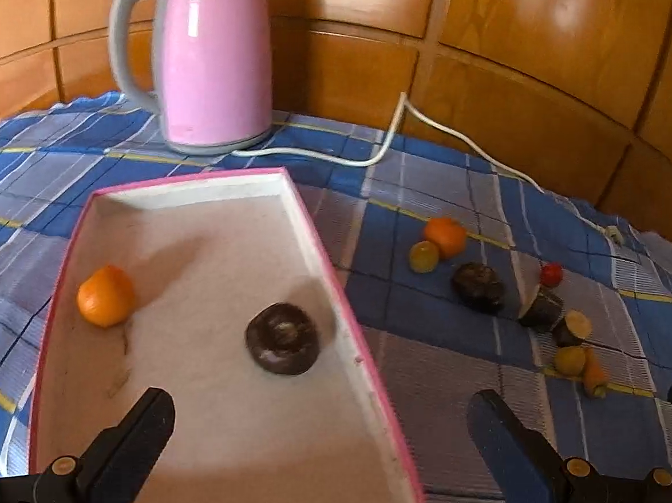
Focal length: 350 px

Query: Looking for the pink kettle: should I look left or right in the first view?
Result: Left
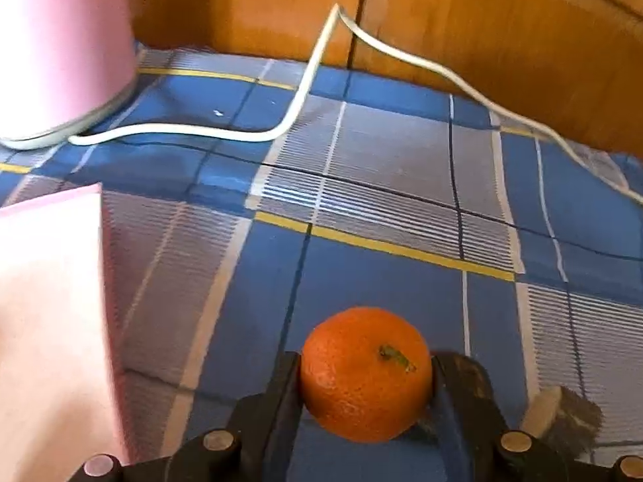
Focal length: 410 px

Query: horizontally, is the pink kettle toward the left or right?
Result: Left
